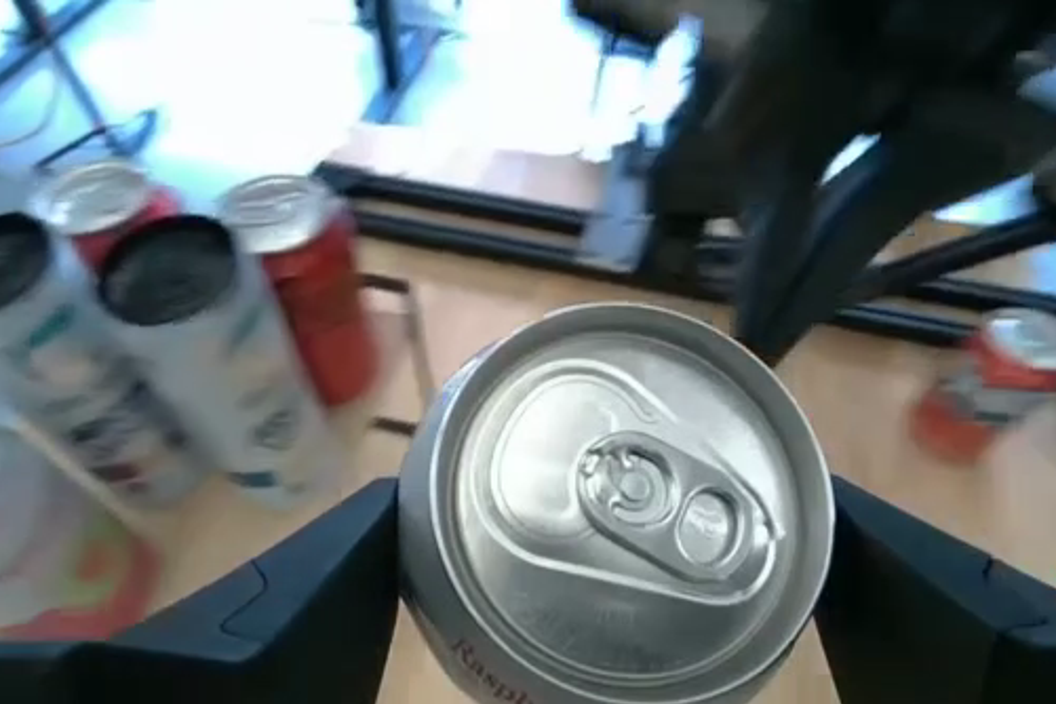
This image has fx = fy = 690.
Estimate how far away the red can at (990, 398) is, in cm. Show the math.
Physical span ~ 12.8 cm
Opposite edges: (944, 457), (1055, 317)
Apparent span = sqrt((1055 - 944)**2 + (457 - 317)**2) = 179 px
Distance = focal length * physical span / apparent span = 690 * 12.8 / 179 = 49.3 cm
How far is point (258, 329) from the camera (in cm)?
26.0
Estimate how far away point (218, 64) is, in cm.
239.4
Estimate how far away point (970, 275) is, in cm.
64.2
